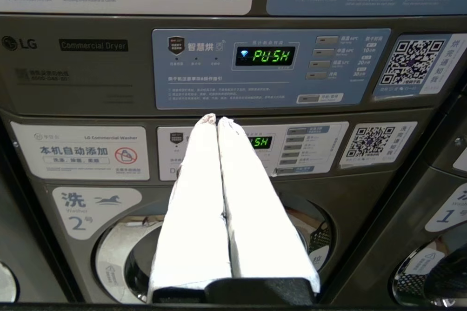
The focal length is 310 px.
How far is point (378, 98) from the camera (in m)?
0.425
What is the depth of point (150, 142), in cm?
44.0
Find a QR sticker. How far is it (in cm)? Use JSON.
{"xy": [414, 54], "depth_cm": 38.8}
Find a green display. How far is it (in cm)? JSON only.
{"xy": [261, 142], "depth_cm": 45.4}
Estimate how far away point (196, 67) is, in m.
0.368
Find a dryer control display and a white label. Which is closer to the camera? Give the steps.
Dryer control display: pixel (222, 68), depth ≈ 37.1 cm
White label: pixel (69, 152), depth ≈ 44.9 cm
Depths: 37.1 < 44.9
Closer: dryer control display
